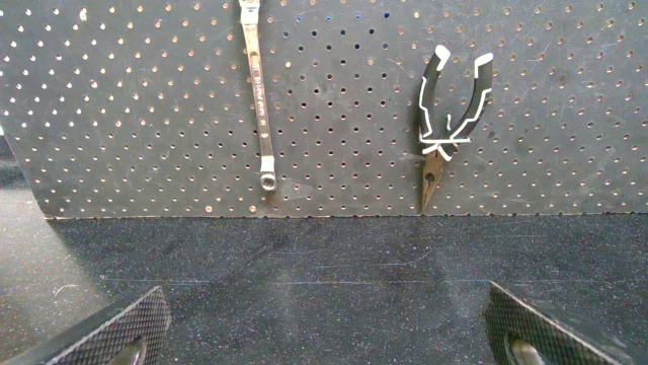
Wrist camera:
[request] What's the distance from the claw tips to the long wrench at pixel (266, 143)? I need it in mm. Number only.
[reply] 250
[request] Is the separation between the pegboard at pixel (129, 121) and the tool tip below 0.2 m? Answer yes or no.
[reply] No
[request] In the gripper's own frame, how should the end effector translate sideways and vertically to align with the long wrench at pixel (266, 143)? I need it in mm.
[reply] 66 to the left and 37 down
